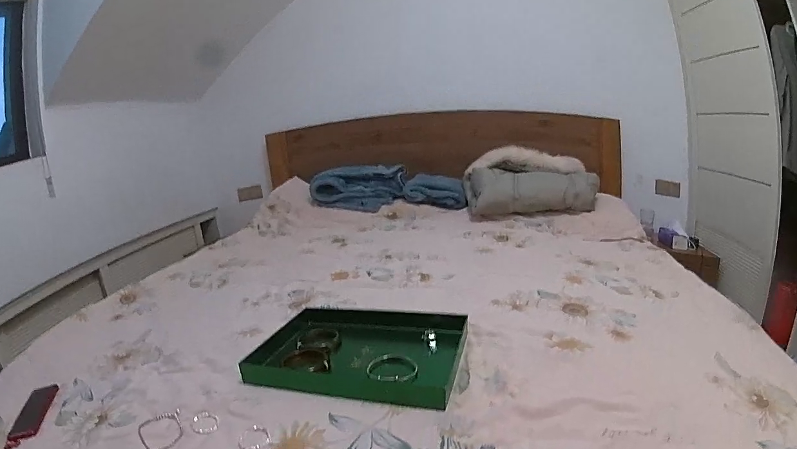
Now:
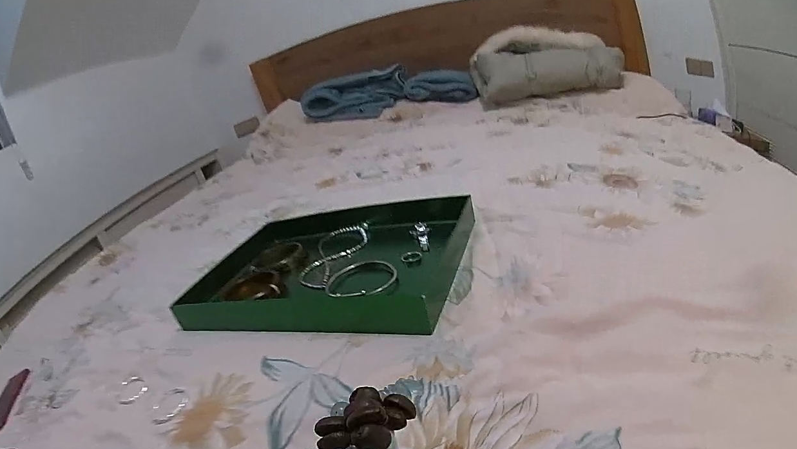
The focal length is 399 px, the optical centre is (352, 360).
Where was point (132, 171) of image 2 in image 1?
[141, 214]
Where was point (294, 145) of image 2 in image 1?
[297, 224]
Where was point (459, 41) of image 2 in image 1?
[458, 150]
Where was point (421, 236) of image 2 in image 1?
[431, 341]
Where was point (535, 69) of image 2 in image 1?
[520, 189]
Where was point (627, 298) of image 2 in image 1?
[567, 397]
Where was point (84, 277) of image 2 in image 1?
[105, 311]
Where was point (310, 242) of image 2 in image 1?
[342, 330]
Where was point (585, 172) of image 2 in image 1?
[550, 299]
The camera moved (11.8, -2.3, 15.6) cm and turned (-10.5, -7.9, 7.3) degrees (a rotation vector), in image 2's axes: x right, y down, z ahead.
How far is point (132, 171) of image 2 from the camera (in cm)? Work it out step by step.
Match in image 1: (141, 214)
Lens distortion: too large to triangulate
Estimated depth ≈ 153.9 cm
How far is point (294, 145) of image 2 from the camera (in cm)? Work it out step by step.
Match in image 1: (297, 224)
Lens distortion: too large to triangulate
Estimated depth ≈ 135.4 cm
